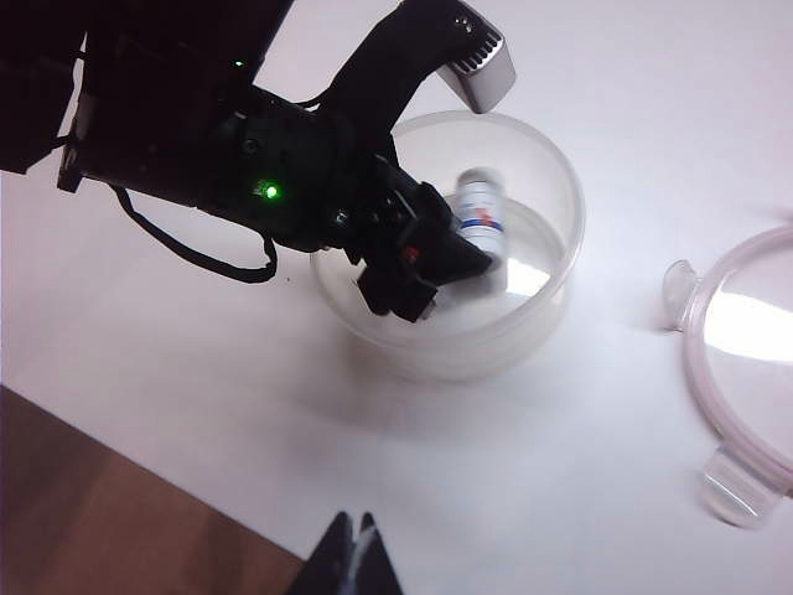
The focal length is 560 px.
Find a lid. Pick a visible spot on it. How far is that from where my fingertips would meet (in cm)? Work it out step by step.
Where the fingertips would meet: at (350, 515), depth: about 9.6 cm
Lid: at (734, 312), depth: about 31.7 cm
Forward = object depth - fingertip depth = 31.7 - 9.6 = 22.1 cm
Right of the fingertips: about 19.4 cm
Down from the fingertips: about -2.8 cm
Total distance = sqrt(forward^2 + right^2 + down^2) = sqrt(22.1^2 + 19.4^2 + (-2.8)^2) = 29.5 cm
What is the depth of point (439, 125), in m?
0.348
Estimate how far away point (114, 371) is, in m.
0.415
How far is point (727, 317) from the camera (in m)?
0.316
